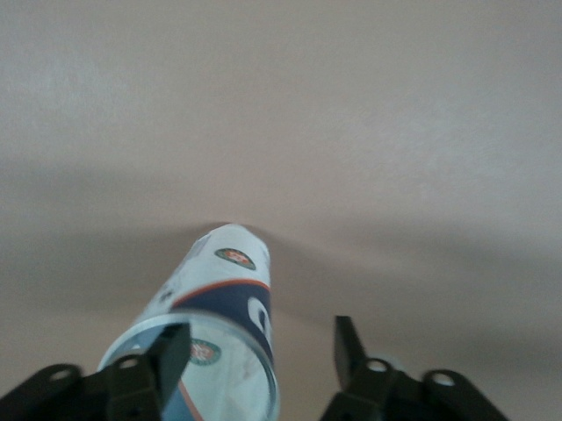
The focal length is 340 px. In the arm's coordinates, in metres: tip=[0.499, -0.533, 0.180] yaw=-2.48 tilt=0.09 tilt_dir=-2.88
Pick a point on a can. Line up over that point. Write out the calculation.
Can: at (219, 325)
Where the gripper would land: (262, 342)
Gap right in the picture ≈ -0.018 m
Gap up in the picture ≈ 0.018 m
Picture right, in the arm's axes = (cos(yaw), sin(yaw)) = (cos(-2.48), sin(-2.48)) = (-0.789, -0.614)
Picture up, in the arm's axes = (-sin(yaw), cos(yaw)) = (0.614, -0.789)
Move = gap right × picture right + gap up × picture up = -0.018 × (-0.789, -0.614) + 0.018 × (0.614, -0.789) = (0.025, -0.003) m
Target = tip + move = (0.499, -0.533) + (0.025, -0.003) = (0.524, -0.536) m
Length of the move = √(0.025² + (-0.003)²) = 0.025 m
Lined up to begin with (within 0.02 m)? 0.025 ≥ 0.02, so no
